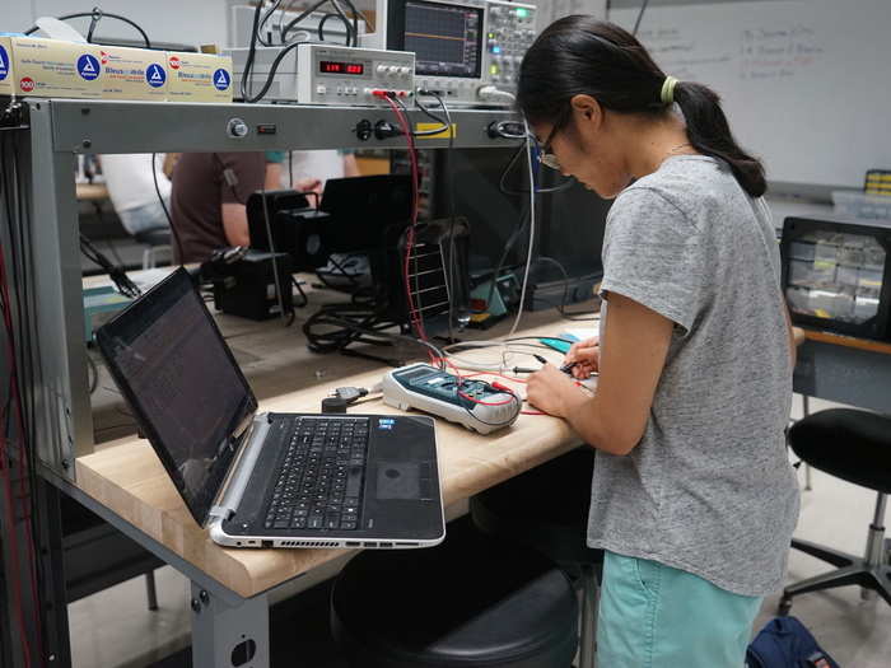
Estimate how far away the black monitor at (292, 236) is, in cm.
208.2
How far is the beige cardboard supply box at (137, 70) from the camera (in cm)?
115.8
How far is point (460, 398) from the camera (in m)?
1.331
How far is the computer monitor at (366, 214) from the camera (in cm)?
216.6
